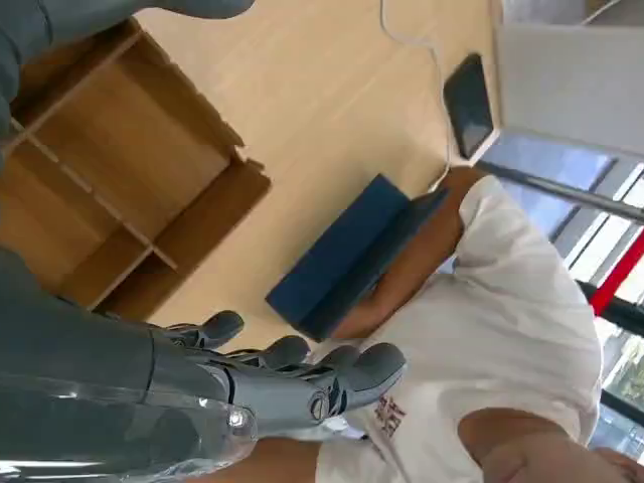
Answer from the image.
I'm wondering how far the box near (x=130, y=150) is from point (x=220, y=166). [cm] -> Straight line: 7 cm.
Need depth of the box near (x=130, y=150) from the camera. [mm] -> The depth is 318 mm.
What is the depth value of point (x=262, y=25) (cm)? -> Looks like 42 cm.
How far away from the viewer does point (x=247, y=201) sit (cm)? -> Maybe 32 cm.
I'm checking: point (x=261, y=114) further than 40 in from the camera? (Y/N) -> N.
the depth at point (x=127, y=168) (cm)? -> It's about 32 cm away.
